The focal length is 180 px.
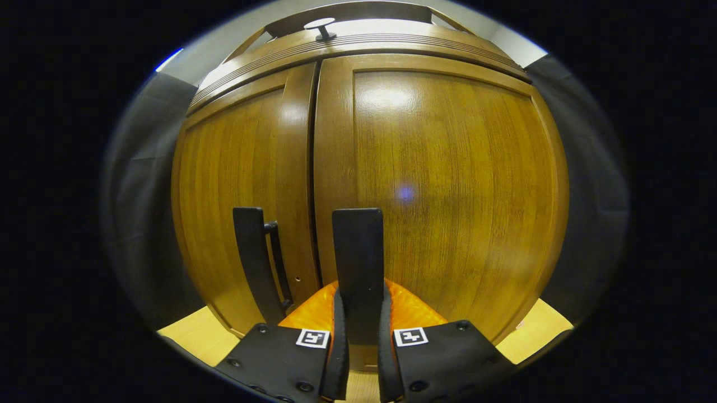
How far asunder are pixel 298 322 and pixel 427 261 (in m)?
0.123

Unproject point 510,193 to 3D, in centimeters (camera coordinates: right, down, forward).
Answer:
(15.3, -1.4, 13.4)

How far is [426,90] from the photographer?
129 millimetres

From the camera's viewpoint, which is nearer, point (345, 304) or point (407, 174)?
point (345, 304)

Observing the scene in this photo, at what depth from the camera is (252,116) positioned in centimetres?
15.1

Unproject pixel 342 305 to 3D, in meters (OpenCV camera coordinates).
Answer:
(-0.011, 0.073, 0.099)

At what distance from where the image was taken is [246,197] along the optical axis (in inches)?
6.36

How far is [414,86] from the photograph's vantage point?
130 millimetres

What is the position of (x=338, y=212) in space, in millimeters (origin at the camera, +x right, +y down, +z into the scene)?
(-13, 5, 108)

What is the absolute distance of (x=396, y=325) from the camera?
7.5 centimetres

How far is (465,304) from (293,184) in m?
0.237

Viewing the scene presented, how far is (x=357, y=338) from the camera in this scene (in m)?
0.103

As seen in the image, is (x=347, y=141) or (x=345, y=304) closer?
(x=345, y=304)

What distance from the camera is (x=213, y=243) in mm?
176

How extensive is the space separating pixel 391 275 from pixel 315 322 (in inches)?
3.72

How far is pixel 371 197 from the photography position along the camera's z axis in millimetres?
148

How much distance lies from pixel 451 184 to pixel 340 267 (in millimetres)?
117

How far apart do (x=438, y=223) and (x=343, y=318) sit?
0.373 feet

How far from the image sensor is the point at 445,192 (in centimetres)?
14.2

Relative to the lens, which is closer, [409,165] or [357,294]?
[357,294]
